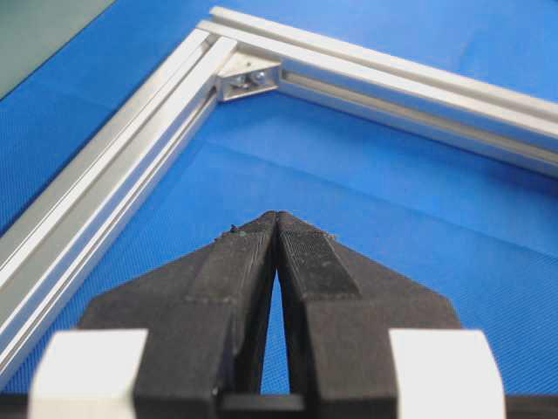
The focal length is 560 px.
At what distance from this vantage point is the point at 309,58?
32.7 centimetres

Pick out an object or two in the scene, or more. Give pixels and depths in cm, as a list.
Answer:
- corner bracket [248, 78]: 33.7 cm

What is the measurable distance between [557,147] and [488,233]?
64 millimetres

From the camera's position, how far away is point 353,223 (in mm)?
286

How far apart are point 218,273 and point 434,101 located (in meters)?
0.248

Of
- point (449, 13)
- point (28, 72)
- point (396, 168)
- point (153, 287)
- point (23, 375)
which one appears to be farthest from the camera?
point (449, 13)

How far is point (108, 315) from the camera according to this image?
0.072 meters

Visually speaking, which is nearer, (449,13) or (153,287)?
(153,287)

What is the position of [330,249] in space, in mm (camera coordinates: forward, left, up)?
(108, -12, -8)

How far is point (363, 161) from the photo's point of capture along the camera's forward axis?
31.6cm

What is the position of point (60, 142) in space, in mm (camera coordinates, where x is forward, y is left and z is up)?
(315, 118, 36)

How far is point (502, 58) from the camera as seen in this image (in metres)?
0.392

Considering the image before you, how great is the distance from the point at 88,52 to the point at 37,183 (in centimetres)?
12.0

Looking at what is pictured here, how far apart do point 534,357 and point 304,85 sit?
19.6 centimetres

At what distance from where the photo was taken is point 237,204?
0.954 feet

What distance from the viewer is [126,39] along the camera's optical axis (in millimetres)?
383

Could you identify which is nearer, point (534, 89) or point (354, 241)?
point (354, 241)

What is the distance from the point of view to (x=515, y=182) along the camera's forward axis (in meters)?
0.311
